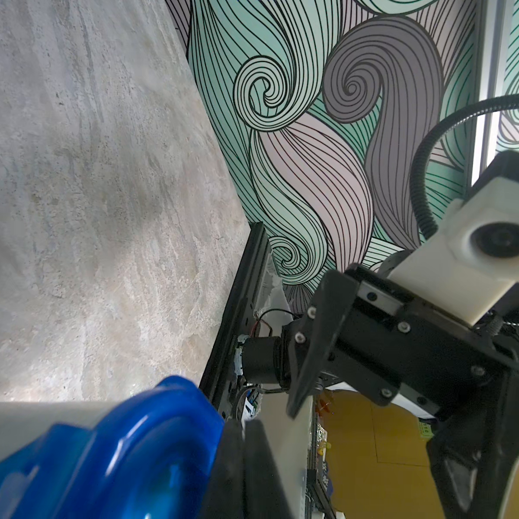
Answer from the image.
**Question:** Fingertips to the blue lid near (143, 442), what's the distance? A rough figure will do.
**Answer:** 3 cm

